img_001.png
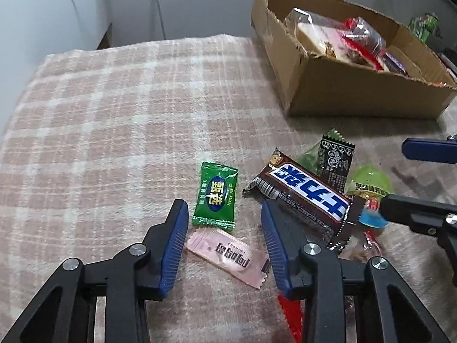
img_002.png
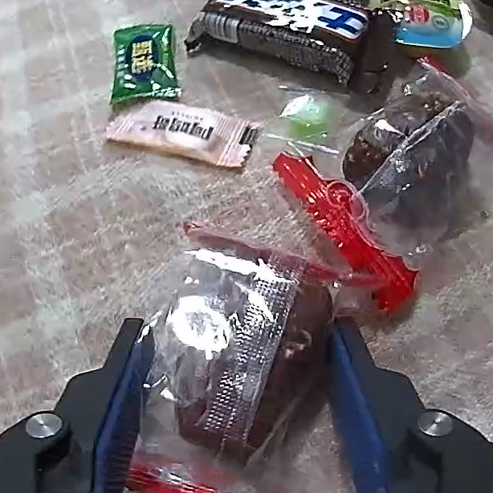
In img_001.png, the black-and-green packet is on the right.
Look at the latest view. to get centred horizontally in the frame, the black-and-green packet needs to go right.
